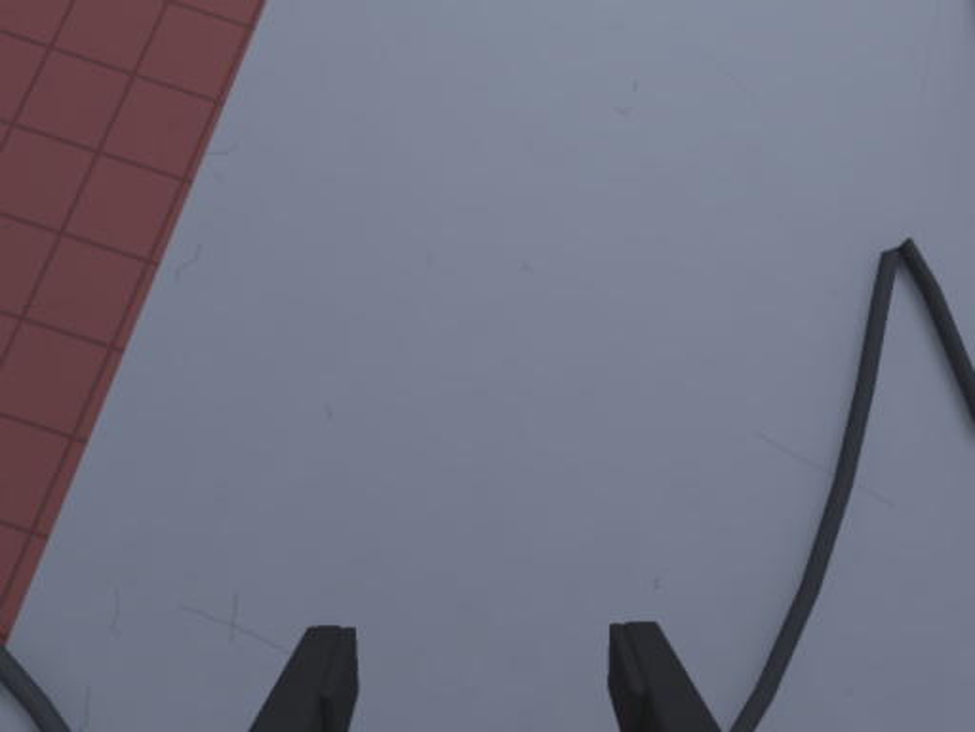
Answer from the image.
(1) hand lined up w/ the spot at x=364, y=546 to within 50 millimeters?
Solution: Yep
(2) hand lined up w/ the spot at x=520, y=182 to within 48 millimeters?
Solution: Nope
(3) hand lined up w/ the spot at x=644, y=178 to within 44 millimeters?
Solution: Nope
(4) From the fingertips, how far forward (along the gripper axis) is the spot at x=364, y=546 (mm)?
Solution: Looks like 42 millimeters.
